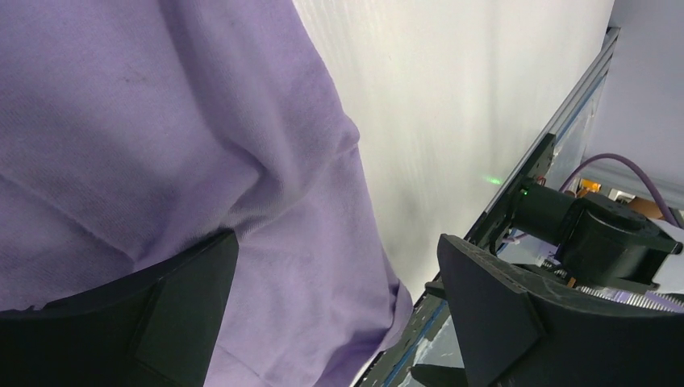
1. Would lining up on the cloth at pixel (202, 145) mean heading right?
no
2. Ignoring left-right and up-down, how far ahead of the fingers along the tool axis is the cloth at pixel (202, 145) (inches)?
0.4 in
